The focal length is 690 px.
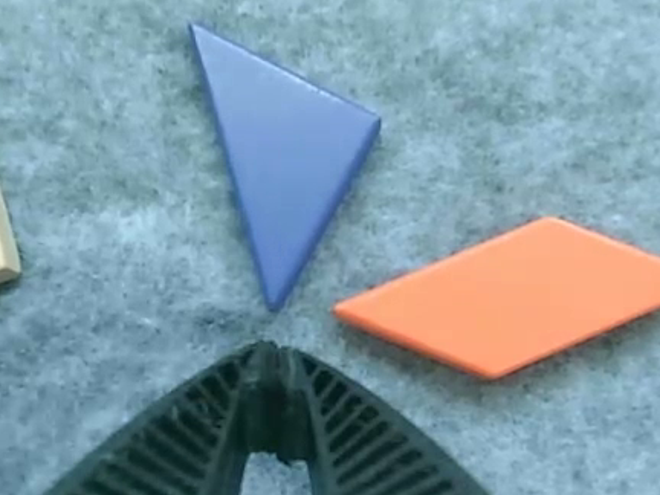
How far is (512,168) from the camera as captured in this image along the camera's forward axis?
0.488 feet

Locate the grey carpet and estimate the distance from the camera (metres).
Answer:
[550,49], 0.154 metres

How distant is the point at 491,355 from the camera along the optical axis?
133mm

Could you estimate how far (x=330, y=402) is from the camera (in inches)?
4.44

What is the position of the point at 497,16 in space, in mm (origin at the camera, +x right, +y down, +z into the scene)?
(38, -52, 156)

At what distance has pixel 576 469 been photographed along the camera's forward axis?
5.40 inches

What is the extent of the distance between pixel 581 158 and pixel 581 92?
15mm

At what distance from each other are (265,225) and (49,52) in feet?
0.22

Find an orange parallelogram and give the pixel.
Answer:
(520, 295)

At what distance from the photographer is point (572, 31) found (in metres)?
0.15

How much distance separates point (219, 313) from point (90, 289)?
0.03 m

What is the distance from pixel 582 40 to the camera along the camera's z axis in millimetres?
154

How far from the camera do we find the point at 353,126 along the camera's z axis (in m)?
0.14

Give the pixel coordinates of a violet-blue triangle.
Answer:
[283,158]

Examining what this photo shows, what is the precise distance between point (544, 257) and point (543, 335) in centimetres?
1.5

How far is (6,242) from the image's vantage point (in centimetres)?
14.5

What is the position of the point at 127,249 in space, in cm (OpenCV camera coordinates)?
(-4.3, 0.0, 14.7)
